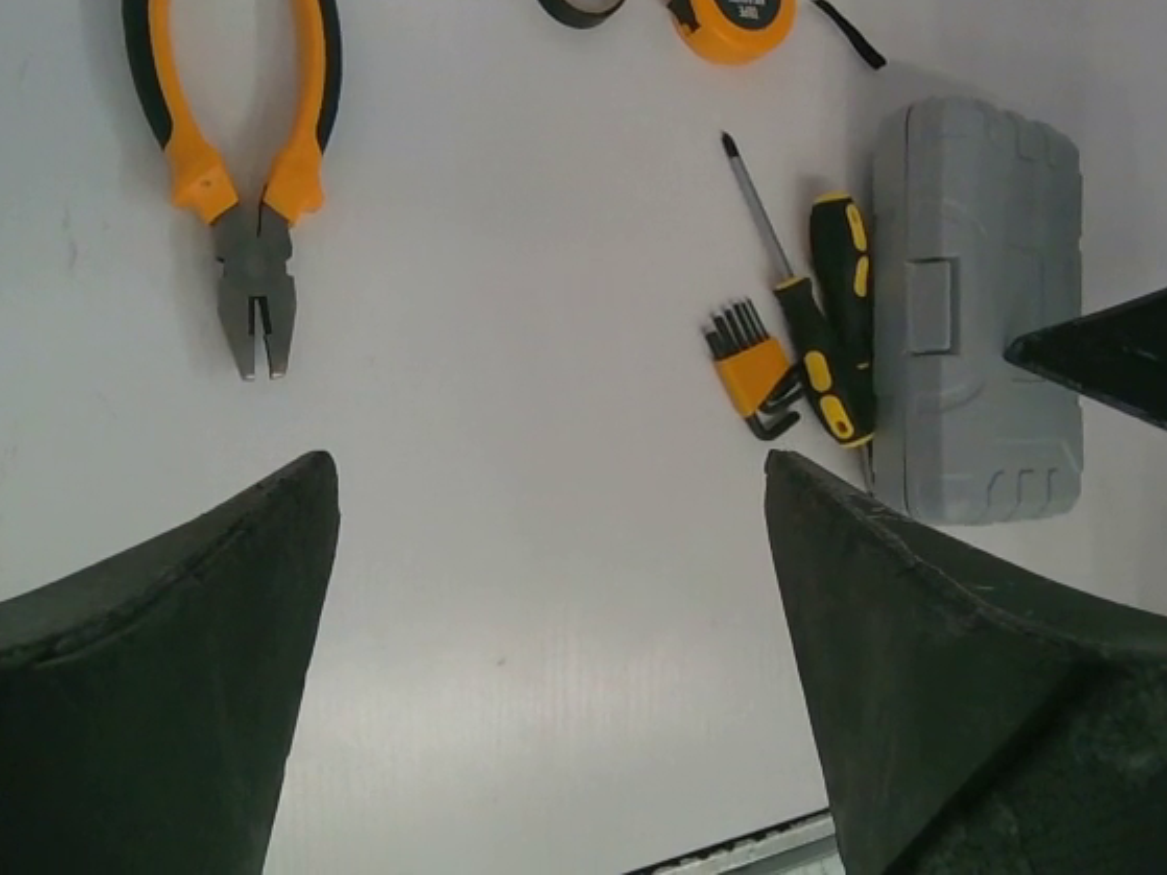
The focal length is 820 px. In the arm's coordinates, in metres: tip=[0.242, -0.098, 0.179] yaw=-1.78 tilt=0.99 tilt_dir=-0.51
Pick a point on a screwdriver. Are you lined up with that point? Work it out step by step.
Screwdriver: pixel (840, 389)
Where the gripper would land if it went straight down: (367, 445)
Offset right in the image ≈ 0.212 m
Offset up in the image ≈ 0.022 m
Image right, in the arm's axes = (cos(yaw), sin(yaw)) = (cos(-1.78), sin(-1.78)) = (-0.208, -0.978)
Image up, in the arm's axes = (-sin(yaw), cos(yaw)) = (0.978, -0.208)
Move = offset right × image right + offset up × image up = 0.212 × (-0.208, -0.978) + 0.022 × (0.978, -0.208) = (-0.023, -0.212) m
Target = tip + move = (0.242, -0.098) + (-0.023, -0.212) = (0.219, -0.310) m
Distance to move = √((-0.023)² + (-0.212)²) = 0.213 m
Lined up (within 0.02 m)? 0.213 ≥ 0.02, so no
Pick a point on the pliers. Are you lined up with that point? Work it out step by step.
Pliers: pixel (251, 237)
Where the gripper would land if it went straight down: (367, 445)
Offset right in the image ≈ -0.043 m
Offset up in the image ≈ 0.073 m
Image right, in the arm's axes = (cos(yaw), sin(yaw)) = (cos(-1.78), sin(-1.78)) = (-0.208, -0.978)
Image up, in the arm's axes = (-sin(yaw), cos(yaw)) = (0.978, -0.208)
Move = offset right × image right + offset up × image up = -0.043 × (-0.208, -0.978) + 0.073 × (0.978, -0.208) = (0.080, 0.027) m
Target = tip + move = (0.242, -0.098) + (0.080, 0.027) = (0.322, -0.071) m
Distance to move = √(0.080² + 0.027²) = 0.084 m
Lined up (within 0.02 m)? 0.084 ≥ 0.02, so no
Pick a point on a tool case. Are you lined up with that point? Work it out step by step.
Tool case: pixel (975, 186)
Where the gripper would land if it went straight down: (367, 445)
Offset right in the image ≈ 0.271 m
Offset up in the image ≈ 0.115 m
Image right, in the arm's axes = (cos(yaw), sin(yaw)) = (cos(-1.78), sin(-1.78)) = (-0.208, -0.978)
Image up, in the arm's axes = (-sin(yaw), cos(yaw)) = (0.978, -0.208)
Move = offset right × image right + offset up × image up = 0.271 × (-0.208, -0.978) + 0.115 × (0.978, -0.208) = (0.056, -0.289) m
Target = tip + move = (0.242, -0.098) + (0.056, -0.289) = (0.298, -0.387) m
Distance to move = √(0.056² + (-0.289)²) = 0.294 m
Lined up (within 0.02 m)? 0.294 ≥ 0.02, so no
